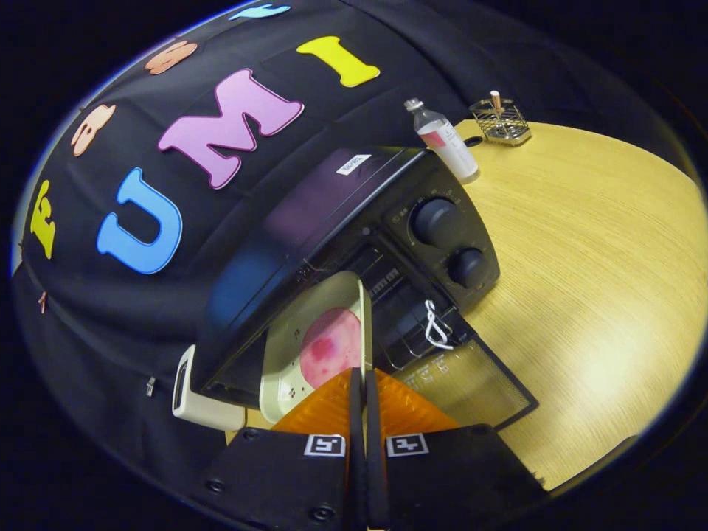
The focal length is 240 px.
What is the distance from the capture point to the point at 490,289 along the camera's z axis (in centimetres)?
25.4

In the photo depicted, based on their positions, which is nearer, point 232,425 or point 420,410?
point 420,410

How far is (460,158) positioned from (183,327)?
997mm

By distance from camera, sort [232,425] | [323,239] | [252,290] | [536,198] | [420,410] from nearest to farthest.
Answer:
[420,410], [323,239], [252,290], [536,198], [232,425]

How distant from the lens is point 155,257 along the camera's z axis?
58.3cm

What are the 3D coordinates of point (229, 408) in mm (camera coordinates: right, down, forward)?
(-270, 346, 376)

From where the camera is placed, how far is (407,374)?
258 millimetres

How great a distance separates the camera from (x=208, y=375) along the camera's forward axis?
0.593 feet

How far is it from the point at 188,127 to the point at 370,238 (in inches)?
28.70

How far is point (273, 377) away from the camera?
0.686 feet

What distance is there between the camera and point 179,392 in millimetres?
349

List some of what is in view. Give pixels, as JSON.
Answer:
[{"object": "food", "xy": [330, 345]}]

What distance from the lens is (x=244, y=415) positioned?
0.39 meters

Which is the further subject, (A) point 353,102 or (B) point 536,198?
(A) point 353,102

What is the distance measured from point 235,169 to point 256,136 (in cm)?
12.4

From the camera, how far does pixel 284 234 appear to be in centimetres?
20.4

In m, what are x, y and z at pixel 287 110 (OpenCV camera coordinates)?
(-0.195, -0.511, 0.538)

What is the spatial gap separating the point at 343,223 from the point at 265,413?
193 mm
